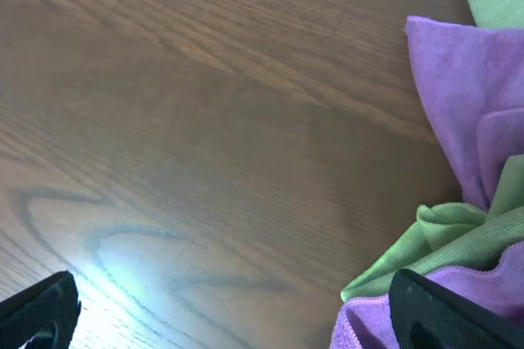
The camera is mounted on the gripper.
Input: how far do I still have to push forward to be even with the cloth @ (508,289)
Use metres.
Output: 0.099 m
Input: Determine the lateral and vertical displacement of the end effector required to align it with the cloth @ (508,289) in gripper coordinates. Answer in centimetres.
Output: Right by 19.3 cm / down by 9.1 cm
